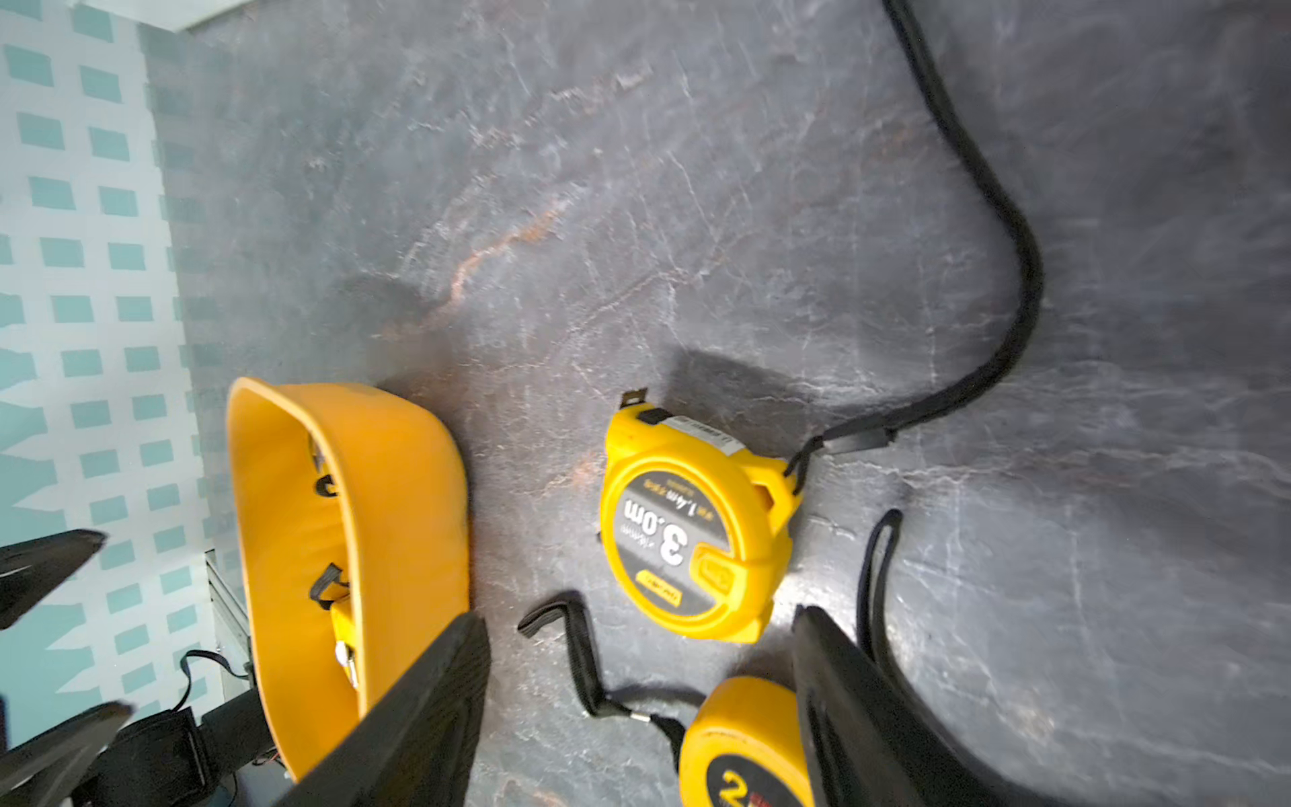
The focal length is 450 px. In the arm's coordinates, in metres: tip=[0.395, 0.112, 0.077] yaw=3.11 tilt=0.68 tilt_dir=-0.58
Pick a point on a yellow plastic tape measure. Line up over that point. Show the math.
Yellow plastic tape measure: at (701, 502)
Spot straight below the gripper: (716, 568)
Error right in the image: about -0.006 m
Error up in the image: about 0.017 m
Image right, in the arm's axes = (cos(yaw), sin(yaw)) = (cos(3.11), sin(3.11)) = (-1.000, 0.032)
Image up, in the arm's axes = (-sin(yaw), cos(yaw)) = (-0.032, -1.000)
Move = error right * image right + error up * image up = -0.006 * (-1.000, 0.032) + 0.017 * (-0.032, -1.000) = (0.005, -0.017) m
Goal = tip + move = (0.395, 0.112) + (0.005, -0.017) = (0.400, 0.095) m
Distance to move = sqrt(0.005^2 + (-0.017)^2) = 0.018 m
Lined up before moving (within 0.02 m)? 0.018 < 0.02, so yes
